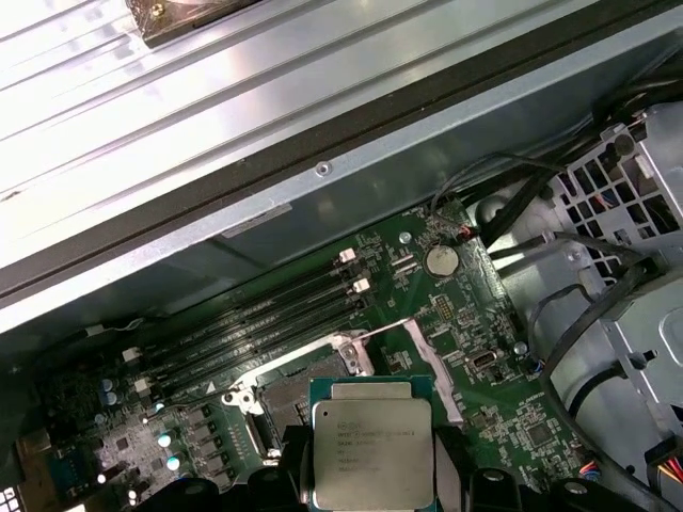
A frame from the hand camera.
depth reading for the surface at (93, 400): 27.3 cm
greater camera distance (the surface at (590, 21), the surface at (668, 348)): the surface at (668, 348)
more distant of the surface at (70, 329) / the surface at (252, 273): the surface at (252, 273)
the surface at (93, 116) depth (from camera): 31.7 cm
